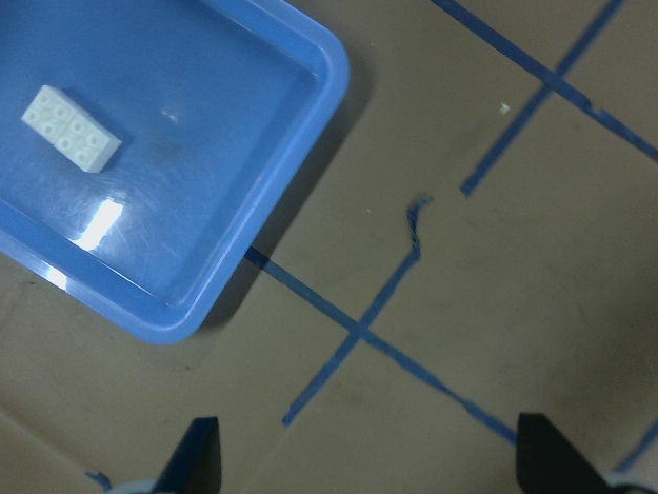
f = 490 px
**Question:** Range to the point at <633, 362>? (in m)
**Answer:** 0.376 meters.

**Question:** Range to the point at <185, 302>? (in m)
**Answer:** 0.389 meters.

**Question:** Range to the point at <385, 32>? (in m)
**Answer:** 0.364 meters.

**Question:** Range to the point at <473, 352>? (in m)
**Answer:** 0.384 meters.

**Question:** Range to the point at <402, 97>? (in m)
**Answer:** 0.368 meters.

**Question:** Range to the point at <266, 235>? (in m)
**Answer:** 0.386 meters.

